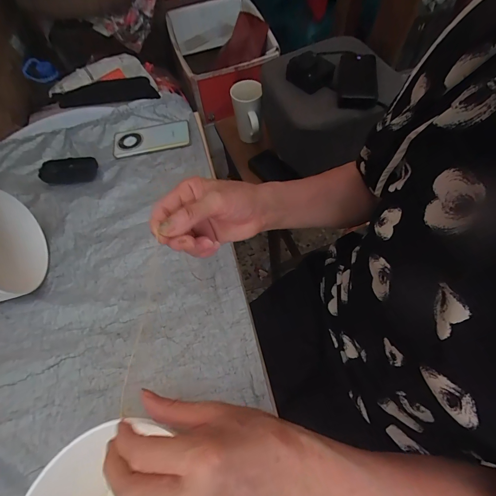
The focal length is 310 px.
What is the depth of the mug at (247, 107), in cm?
82.0
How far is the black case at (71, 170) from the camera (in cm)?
62.0
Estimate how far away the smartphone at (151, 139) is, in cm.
65.7
